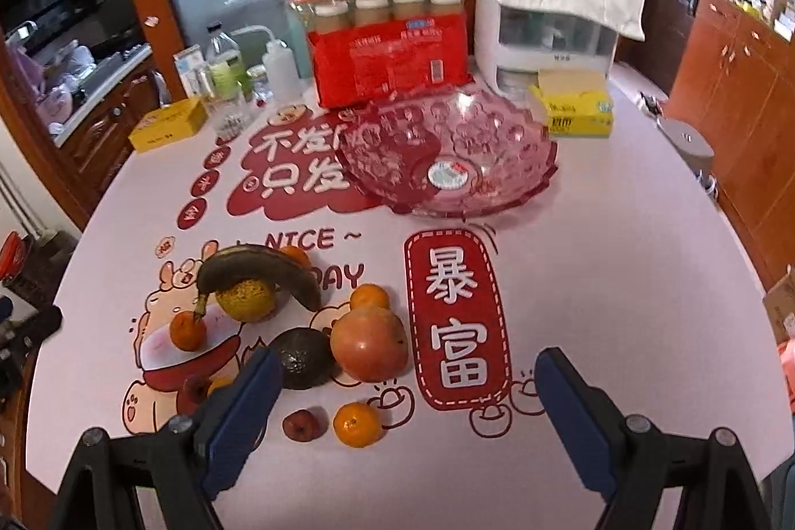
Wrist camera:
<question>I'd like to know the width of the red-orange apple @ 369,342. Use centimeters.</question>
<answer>6.2 centimeters wide.</answer>
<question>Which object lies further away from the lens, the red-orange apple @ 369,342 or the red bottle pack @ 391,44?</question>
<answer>Looks like the red bottle pack.</answer>
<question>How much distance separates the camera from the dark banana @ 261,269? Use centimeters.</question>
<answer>Roughly 30.2 centimeters.</answer>
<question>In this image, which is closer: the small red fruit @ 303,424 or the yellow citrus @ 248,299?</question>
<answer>It's the small red fruit.</answer>
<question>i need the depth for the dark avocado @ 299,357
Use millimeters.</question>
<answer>Around 276 millimeters.</answer>
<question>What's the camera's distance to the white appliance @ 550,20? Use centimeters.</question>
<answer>I'd estimate 44.9 centimeters.</answer>
